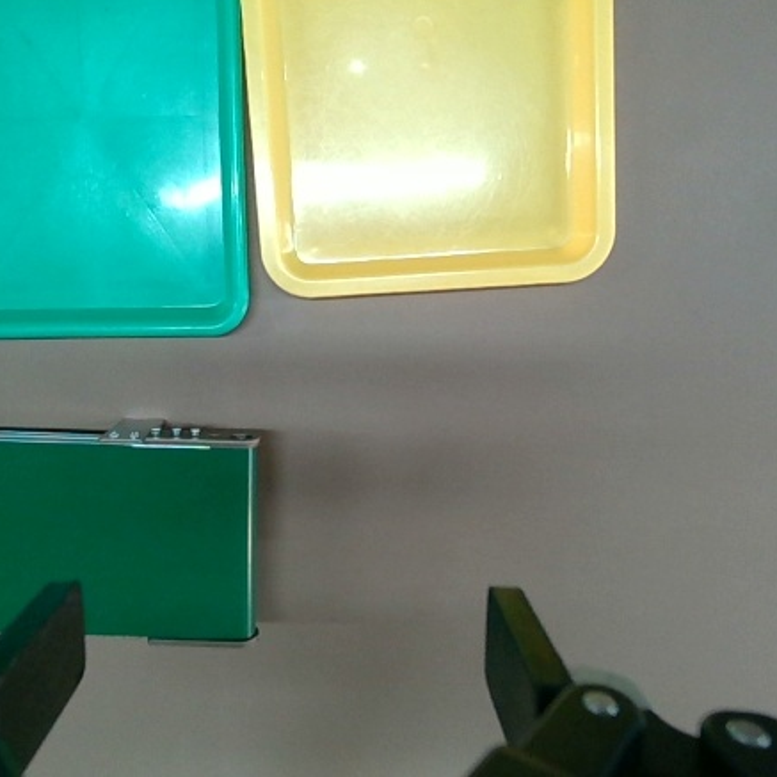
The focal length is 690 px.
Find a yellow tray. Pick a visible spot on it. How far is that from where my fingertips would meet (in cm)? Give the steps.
Where the fingertips would meet: at (291, 603), depth ≈ 16.4 cm
Yellow tray: at (429, 61), depth ≈ 52.0 cm
Ahead = object depth − fingertip depth = 52.0 − 16.4 = 35.6 cm
Right of the fingertips ≈ 8.1 cm
Down from the fingertips ≈ -28.1 cm
Total distance = √(ahead² + right² + down²) = √(35.6² + 8.1² + (-28.1)²) = 46.1 cm
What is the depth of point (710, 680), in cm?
58.4
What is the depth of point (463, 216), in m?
0.535
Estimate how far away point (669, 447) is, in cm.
55.6
